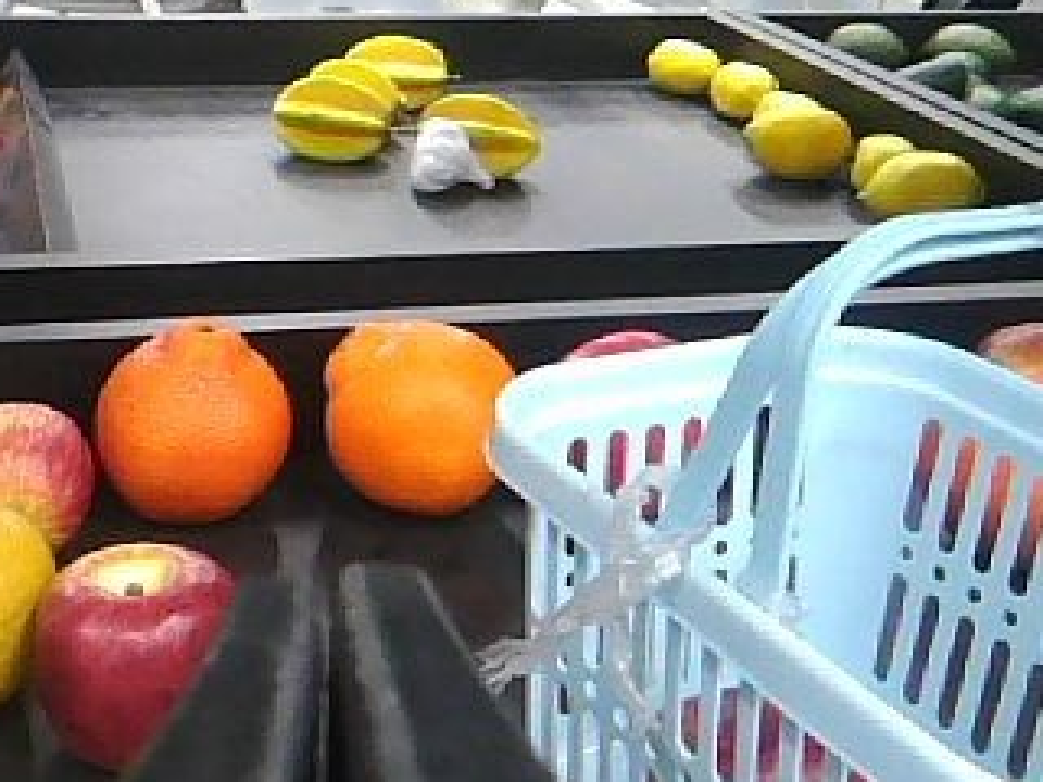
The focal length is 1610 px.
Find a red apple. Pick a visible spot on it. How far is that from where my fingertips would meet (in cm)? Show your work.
Where the fingertips would meet: at (336, 679), depth ≈ 12.0 cm
Red apple: at (128, 620), depth ≈ 56.5 cm
Forward = object depth − fingertip depth = 56.5 − 12.0 = 44.5 cm
Right of the fingertips ≈ -7.2 cm
Down from the fingertips ≈ 9.1 cm
Straight-line distance = √(forward² + right² + down²) = √(44.5² + (-7.2)² + 9.1²) = 46.0 cm
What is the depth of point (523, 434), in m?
0.509
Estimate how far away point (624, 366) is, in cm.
56.3
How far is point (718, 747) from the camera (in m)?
0.450
